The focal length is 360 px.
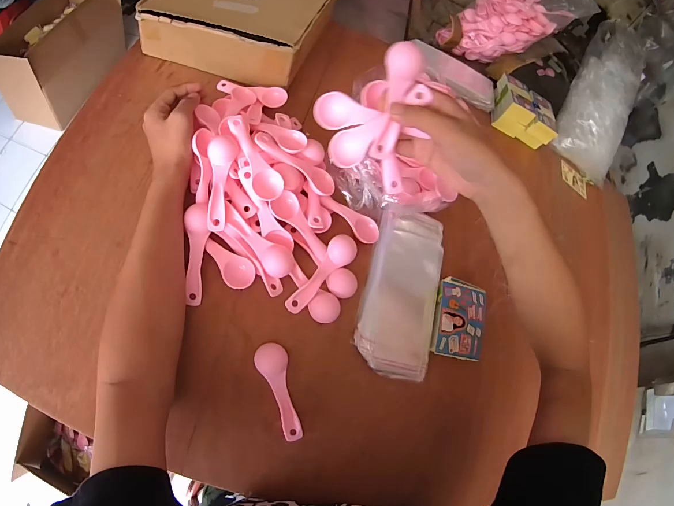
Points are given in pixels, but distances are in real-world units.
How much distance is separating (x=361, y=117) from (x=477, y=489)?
0.49m

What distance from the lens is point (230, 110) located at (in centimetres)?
42.4

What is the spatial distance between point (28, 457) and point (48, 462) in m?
0.15

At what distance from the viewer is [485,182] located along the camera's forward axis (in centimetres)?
29.3

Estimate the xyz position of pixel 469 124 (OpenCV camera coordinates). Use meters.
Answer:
(0.116, -0.109, 0.279)

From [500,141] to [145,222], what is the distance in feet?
2.07

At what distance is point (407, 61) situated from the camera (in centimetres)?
28.5

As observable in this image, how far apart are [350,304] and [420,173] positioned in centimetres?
21.2

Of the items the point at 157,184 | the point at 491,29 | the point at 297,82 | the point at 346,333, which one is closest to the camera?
the point at 157,184

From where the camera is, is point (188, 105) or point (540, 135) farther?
point (540, 135)

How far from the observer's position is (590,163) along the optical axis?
66.4cm

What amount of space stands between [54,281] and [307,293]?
30.5 cm

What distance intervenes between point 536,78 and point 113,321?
1.18 meters

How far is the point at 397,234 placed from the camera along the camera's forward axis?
0.46 metres

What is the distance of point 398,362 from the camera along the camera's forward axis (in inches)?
15.70

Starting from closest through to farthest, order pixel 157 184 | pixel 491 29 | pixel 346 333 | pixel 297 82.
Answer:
pixel 157 184, pixel 346 333, pixel 297 82, pixel 491 29

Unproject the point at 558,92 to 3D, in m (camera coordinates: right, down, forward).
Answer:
(0.745, -0.521, 0.926)

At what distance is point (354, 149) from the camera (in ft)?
1.08

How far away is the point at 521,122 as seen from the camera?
1.999ft

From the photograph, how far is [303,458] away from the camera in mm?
357

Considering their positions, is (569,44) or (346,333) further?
(569,44)

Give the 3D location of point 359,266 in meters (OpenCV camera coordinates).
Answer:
(0.028, 0.016, 0.447)

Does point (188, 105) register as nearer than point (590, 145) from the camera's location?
Yes
